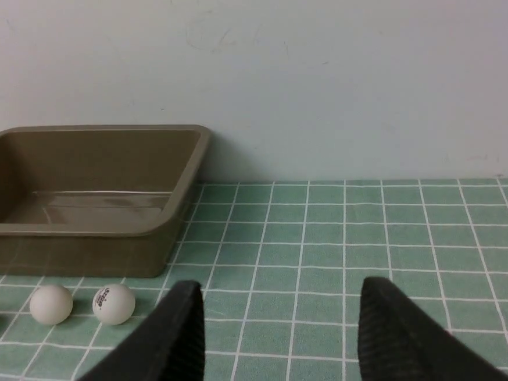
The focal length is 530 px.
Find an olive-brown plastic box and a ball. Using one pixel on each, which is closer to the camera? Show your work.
Olive-brown plastic box: pixel (61, 202), depth: about 73.5 cm
Ball: pixel (113, 304), depth: about 51.2 cm
Depths: 51.2 < 73.5
Answer: ball
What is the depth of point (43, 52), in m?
0.66
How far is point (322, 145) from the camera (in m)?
0.69
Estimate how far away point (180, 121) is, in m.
0.70
